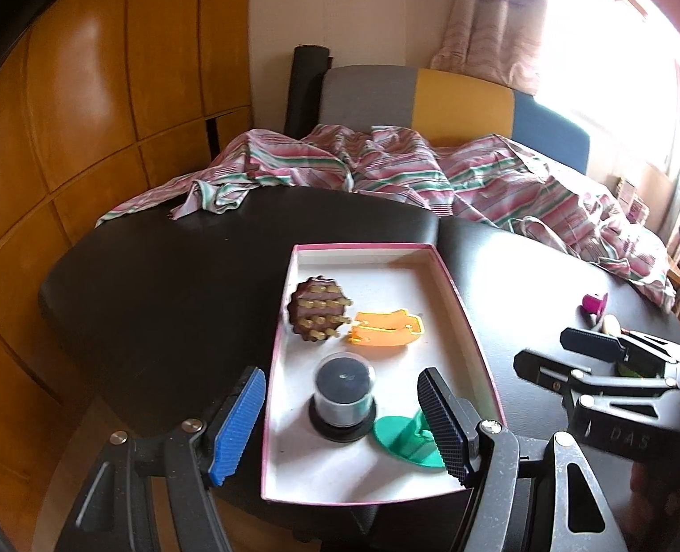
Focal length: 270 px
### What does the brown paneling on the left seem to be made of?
Wood

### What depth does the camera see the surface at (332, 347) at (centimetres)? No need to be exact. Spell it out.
Twenty-seven centimetres

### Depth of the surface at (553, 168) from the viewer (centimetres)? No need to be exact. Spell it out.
Fifty-eight centimetres

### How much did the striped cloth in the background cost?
Can't tell from the photo

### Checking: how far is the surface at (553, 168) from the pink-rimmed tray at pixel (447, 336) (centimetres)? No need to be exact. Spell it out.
Seventy-two centimetres

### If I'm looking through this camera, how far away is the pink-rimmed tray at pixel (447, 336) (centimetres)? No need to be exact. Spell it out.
Twenty-eight centimetres

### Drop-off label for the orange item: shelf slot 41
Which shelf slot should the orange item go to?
Shelf slot 41

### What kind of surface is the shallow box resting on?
It is resting on a smooth, black padded surface that looks like a bed or couch.

